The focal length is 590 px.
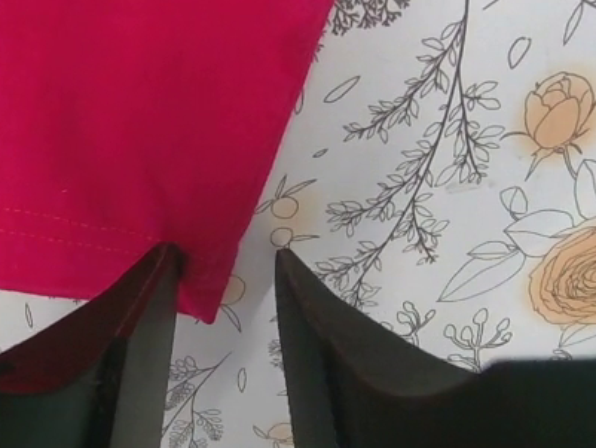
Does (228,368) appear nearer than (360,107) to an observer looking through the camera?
No

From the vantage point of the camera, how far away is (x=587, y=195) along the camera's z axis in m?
0.157

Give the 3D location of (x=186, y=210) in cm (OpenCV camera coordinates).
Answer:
(-2.7, -0.3, 13.9)

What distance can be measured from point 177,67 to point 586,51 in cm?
9.0

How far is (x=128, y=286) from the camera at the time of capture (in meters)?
0.108

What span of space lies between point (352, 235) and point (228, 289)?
0.120 feet

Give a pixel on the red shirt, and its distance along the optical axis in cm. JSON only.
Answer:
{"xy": [33, 33], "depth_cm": 11.1}

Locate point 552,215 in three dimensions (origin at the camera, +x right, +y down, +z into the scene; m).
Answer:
(0.065, -0.003, 0.159)

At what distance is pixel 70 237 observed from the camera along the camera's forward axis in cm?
13.9

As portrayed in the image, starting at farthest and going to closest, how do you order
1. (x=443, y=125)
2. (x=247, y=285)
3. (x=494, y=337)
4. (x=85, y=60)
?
1. (x=494, y=337)
2. (x=247, y=285)
3. (x=443, y=125)
4. (x=85, y=60)

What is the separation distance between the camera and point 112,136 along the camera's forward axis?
126 millimetres

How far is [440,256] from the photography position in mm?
163

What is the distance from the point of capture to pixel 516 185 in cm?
15.2

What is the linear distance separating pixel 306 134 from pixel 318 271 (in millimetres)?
42

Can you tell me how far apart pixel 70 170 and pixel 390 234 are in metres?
0.082

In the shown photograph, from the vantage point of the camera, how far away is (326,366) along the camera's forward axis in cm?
7.5

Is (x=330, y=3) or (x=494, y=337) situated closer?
(x=330, y=3)

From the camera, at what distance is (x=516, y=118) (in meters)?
0.141
